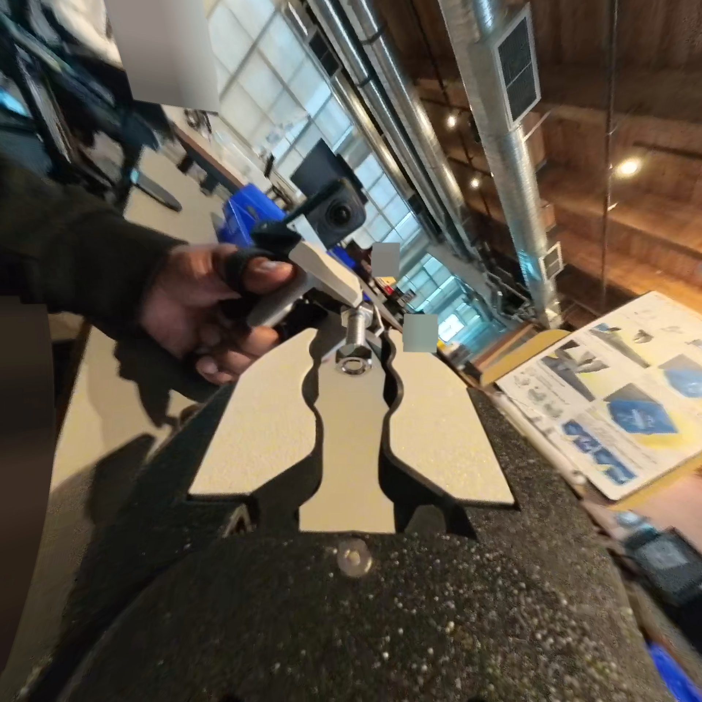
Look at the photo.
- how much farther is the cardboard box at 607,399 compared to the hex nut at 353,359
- 44.6 centimeters
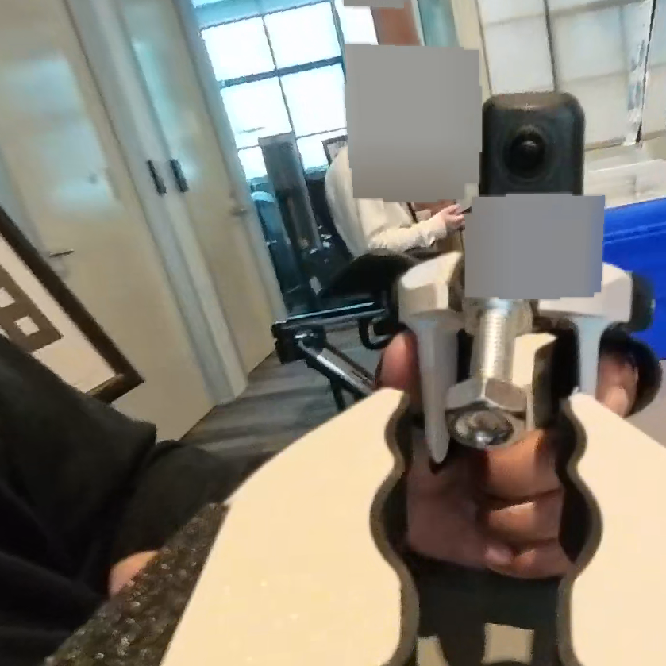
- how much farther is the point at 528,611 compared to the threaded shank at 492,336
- 10.1 centimeters
